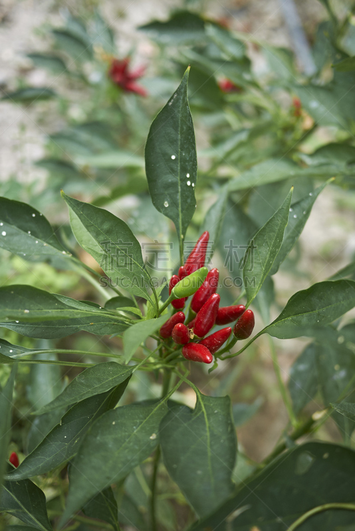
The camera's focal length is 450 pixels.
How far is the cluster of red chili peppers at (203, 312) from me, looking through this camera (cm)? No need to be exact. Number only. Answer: 20
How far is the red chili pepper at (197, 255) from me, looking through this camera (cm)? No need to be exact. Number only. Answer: 21
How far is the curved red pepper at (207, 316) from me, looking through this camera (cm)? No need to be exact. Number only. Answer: 20
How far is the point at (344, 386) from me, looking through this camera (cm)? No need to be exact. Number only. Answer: 28
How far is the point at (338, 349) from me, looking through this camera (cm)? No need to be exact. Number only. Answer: 29
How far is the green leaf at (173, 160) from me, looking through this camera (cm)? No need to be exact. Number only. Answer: 21
